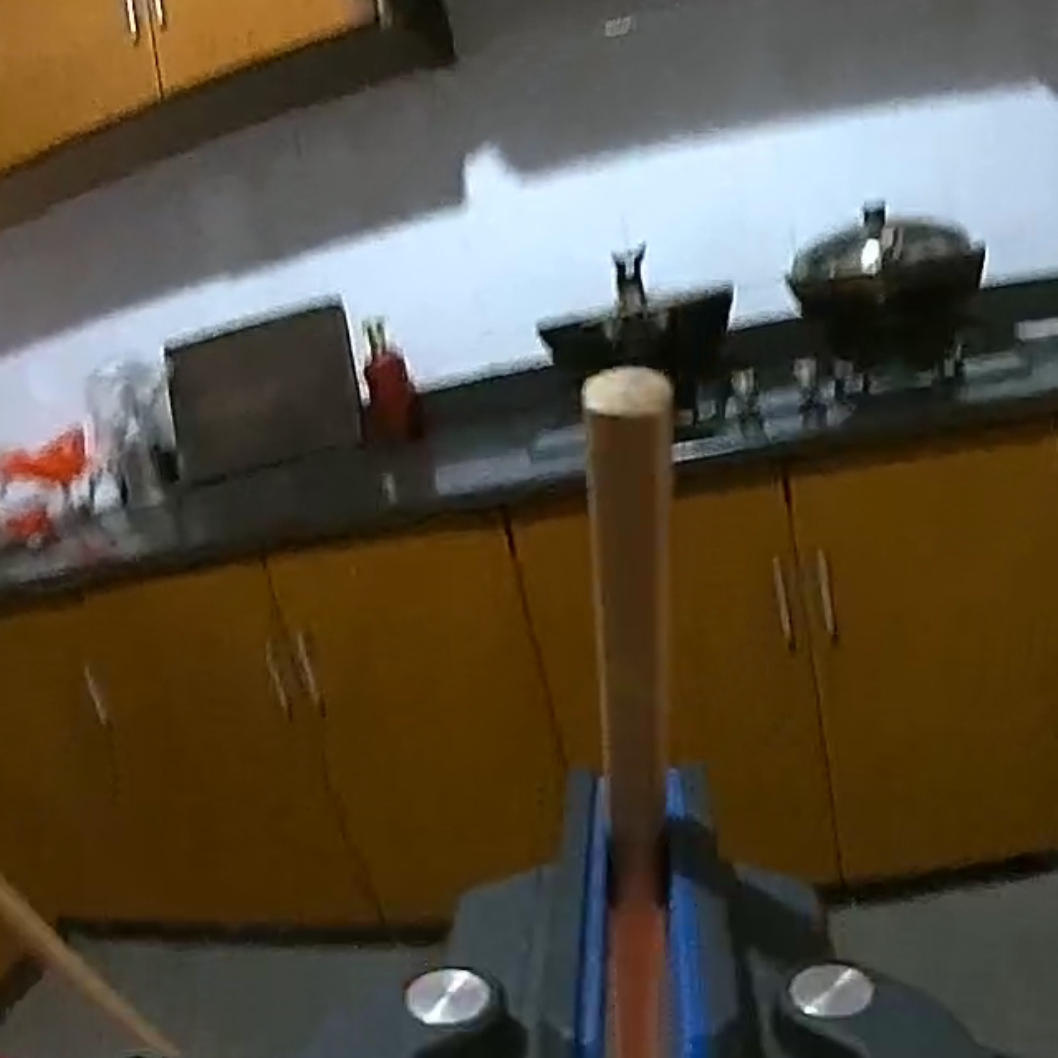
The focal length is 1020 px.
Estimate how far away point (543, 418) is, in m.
1.763
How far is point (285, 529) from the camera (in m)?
1.420
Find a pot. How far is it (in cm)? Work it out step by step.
Location: (891, 287)
Edges: (794, 261), (970, 316)
Size in pixels = √((970 - 794)² + (316 - 261)²) = 184 px
Physical size ≈ 28.3 cm
Distance = focal length · physical size / size in pixels = 1020 · 28.3 / 184 = 156.9 cm
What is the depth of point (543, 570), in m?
1.385
